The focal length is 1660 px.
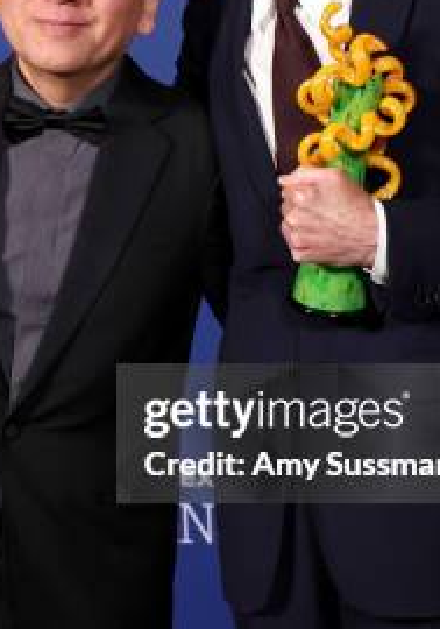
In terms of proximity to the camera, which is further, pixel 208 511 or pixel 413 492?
pixel 208 511

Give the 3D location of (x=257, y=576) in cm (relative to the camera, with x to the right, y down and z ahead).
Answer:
(4, 29, 189)

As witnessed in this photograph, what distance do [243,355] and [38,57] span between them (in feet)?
1.36

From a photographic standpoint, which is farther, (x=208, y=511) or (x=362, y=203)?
(x=208, y=511)

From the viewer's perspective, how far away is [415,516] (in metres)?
1.85

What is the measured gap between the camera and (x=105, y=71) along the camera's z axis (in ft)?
6.45

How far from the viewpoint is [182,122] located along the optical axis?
1.98 m

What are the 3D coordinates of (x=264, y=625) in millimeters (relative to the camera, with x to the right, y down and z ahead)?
(50, 350, 1911)

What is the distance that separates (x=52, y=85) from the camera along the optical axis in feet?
6.38

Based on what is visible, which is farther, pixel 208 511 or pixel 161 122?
pixel 208 511

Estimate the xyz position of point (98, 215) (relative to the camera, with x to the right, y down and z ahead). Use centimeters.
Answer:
(-14, -11, 190)

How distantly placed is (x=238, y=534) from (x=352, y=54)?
577 millimetres

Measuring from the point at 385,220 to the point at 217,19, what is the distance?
45 centimetres

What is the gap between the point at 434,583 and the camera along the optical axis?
6.05ft

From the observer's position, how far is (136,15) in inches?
76.1

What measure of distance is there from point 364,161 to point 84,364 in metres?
0.40

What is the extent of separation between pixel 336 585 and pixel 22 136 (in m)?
0.62

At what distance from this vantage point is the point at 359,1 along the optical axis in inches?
72.1

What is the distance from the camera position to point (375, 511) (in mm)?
1842

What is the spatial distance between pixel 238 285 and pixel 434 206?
285 mm

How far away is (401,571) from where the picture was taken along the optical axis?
1.84m
